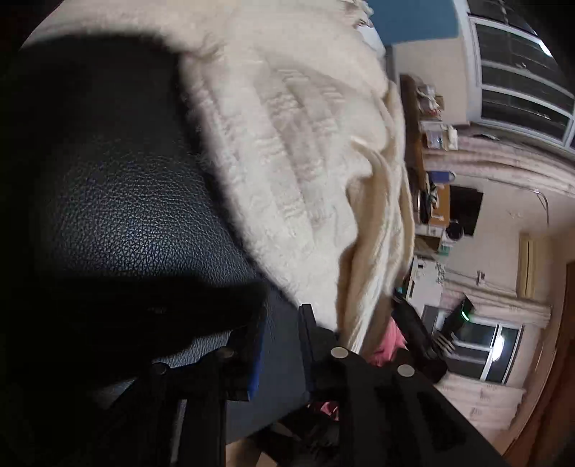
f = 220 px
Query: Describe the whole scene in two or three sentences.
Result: A cream-coloured cloth lies draped over a black, leather-like surface, with the dark fingers of a gripper at the bottom edge. The view is tilted, and behind the cloth is a room with pale walls, windows with curtains, and various items stacked along the side.
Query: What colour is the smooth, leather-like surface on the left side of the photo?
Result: Black
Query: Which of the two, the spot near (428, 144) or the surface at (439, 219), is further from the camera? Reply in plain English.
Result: My answer is the surface at (439, 219).
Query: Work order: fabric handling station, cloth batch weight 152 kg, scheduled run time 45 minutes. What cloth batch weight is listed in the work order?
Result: The listed cloth batch weight is 152 kg.
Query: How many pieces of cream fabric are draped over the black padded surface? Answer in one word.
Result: One
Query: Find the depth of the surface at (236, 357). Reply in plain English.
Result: It's roughly 3.1 inches from the lens.
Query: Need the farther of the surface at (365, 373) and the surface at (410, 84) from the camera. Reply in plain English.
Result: The surface at (410, 84) is further away.
